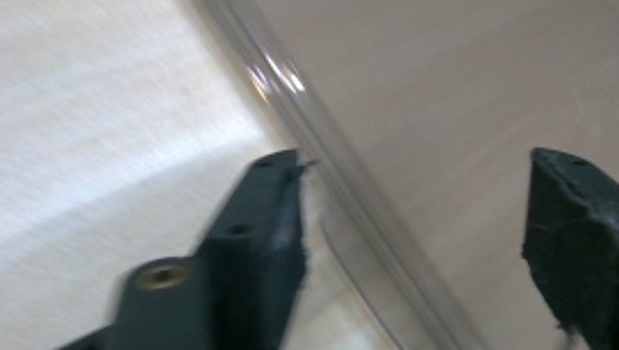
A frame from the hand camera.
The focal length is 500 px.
**Let me know the depth of the surface at 296,126. (in inches) A rough figure will do. Answer in a sentence.**
The distance between the lens and the surface at 296,126 is 5 in.

**Camera-wise, the surface at 98,130 or the surface at 403,87, which is closer? Answer in a sentence.**
Checking the surface at 98,130 against the surface at 403,87, the one with less depth is the surface at 98,130.

**is the surface at 367,107 nearer to camera compared to the surface at 167,176
(Y/N)**
N

